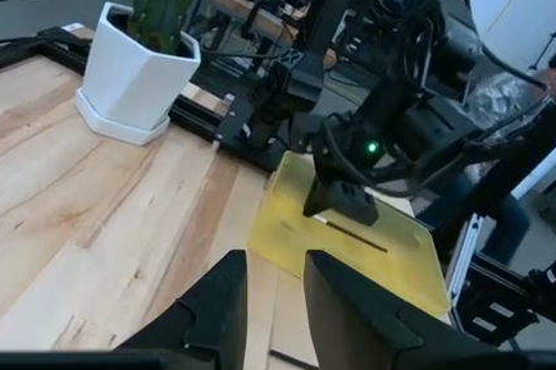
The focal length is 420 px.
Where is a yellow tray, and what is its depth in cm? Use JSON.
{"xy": [387, 250], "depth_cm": 63.0}
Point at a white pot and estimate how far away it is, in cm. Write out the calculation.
Pixel: (136, 78)
Edge pixels: (87, 61), (179, 92)
Span in pixels = √((179 − 87)² + (92 − 61)²) = 97 px
Real span ≈ 12.2 cm
Distance from the camera = focal length × real span ÷ span in pixels = 420 × 12.2 ÷ 97 = 52.8 cm
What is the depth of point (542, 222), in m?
4.136
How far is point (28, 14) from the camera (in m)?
2.745
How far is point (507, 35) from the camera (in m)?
3.687
